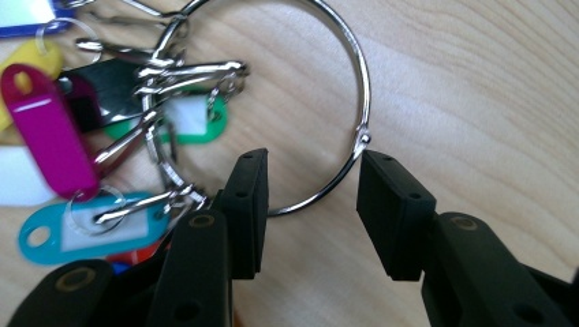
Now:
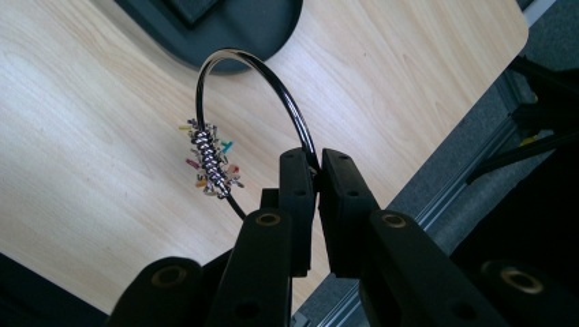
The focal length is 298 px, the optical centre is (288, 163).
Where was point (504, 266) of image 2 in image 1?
on the gripper
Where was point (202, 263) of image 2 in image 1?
out of view
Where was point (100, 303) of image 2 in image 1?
out of view
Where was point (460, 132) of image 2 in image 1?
out of view
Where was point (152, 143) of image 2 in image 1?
hidden
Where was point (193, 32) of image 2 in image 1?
out of view
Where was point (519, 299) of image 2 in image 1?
on the gripper
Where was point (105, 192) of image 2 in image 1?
out of view
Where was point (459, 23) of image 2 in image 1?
out of view
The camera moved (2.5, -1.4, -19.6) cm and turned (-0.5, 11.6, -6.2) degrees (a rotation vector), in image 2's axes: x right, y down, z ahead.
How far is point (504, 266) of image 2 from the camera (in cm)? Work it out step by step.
Match in image 1: it moves with the camera, so can't triangulate
Estimated depth ~ 5.8 cm
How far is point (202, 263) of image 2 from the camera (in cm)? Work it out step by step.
Match in image 1: out of view, so can't triangulate
Estimated depth ~ 31.8 cm
